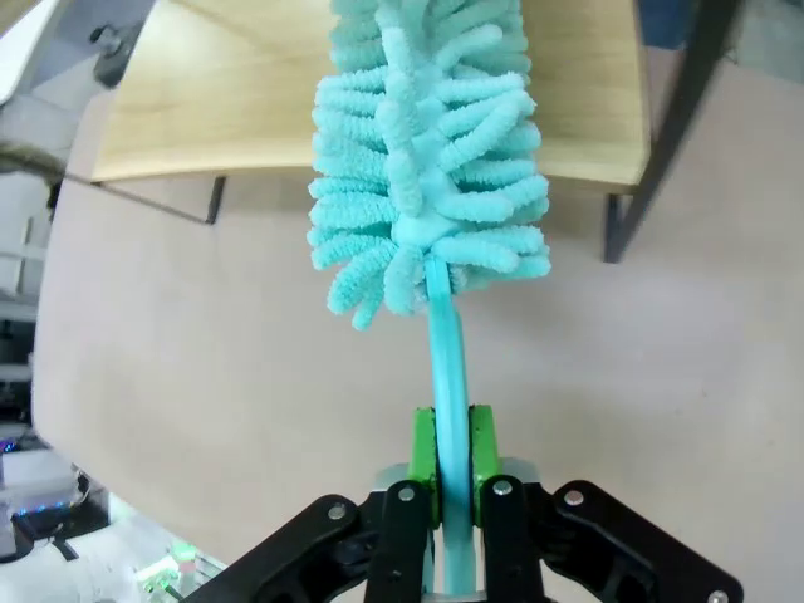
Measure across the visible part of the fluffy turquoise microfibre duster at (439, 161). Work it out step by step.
Real size ≈ 7.4 cm
Opposite edges: (314, 165), (533, 158)
Apparent size = sqrt((533 - 314)^2 + (165 - 158)^2) = 219 px
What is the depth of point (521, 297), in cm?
33.3
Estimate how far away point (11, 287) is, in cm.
191.6
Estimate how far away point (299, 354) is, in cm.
39.8
